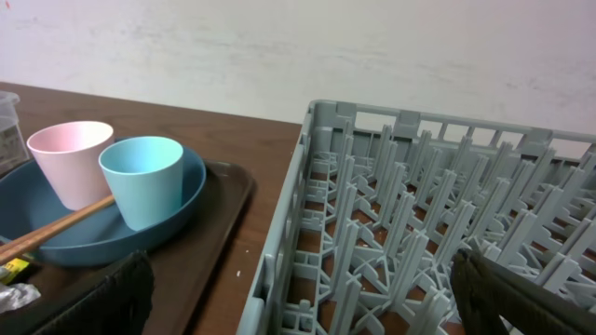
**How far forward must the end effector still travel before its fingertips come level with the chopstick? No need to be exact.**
Approximately 0.11 m.

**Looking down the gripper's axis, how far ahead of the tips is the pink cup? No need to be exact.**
Approximately 0.19 m.

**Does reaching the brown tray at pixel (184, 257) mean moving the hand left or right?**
Left.

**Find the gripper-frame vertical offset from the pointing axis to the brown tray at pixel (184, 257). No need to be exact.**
Down: 0.14 m.

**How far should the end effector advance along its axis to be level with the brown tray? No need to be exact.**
Approximately 0.17 m.

